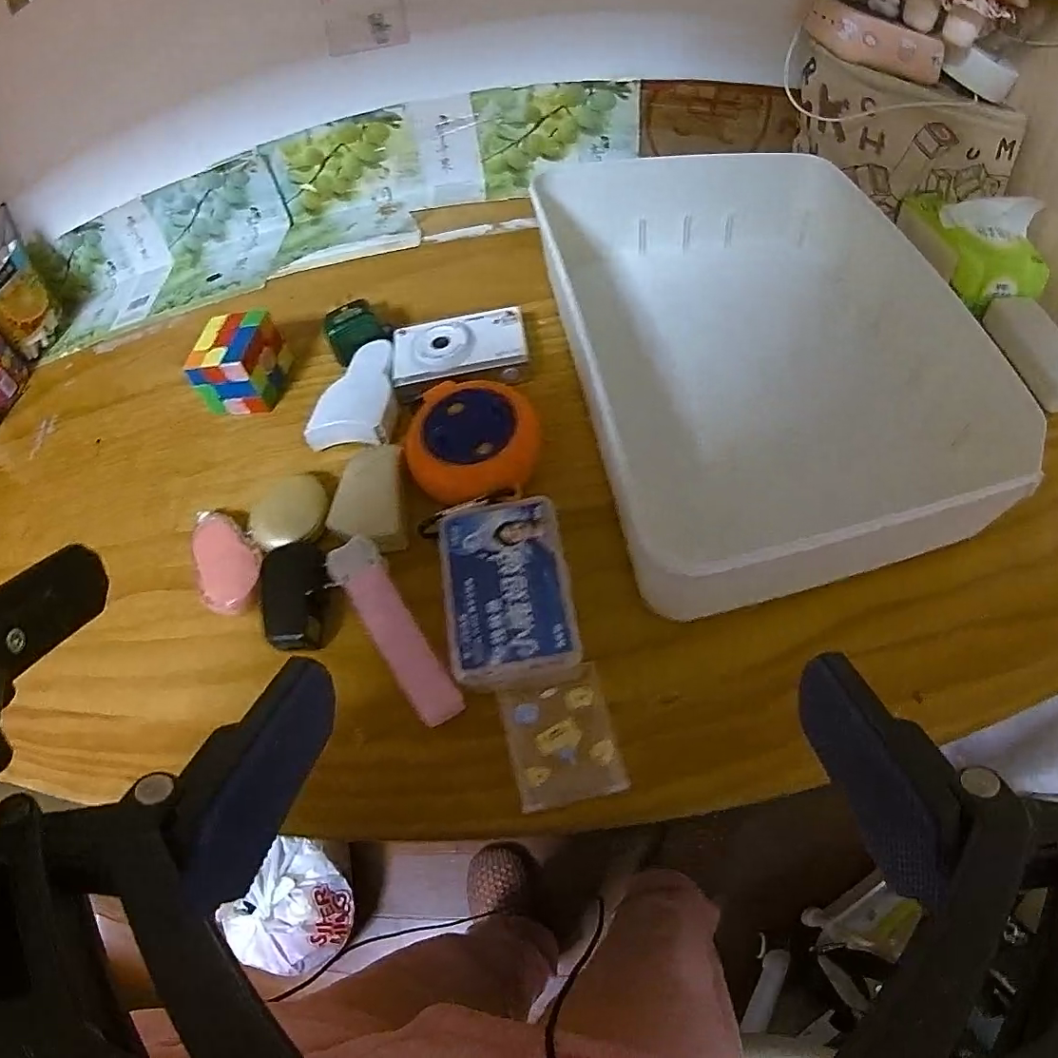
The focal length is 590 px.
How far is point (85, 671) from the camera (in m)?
0.284
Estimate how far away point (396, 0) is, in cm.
35.2
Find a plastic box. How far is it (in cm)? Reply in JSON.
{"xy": [805, 416], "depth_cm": 36.0}
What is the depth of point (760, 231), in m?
0.445
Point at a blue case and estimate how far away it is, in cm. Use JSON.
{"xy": [509, 605], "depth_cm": 27.0}
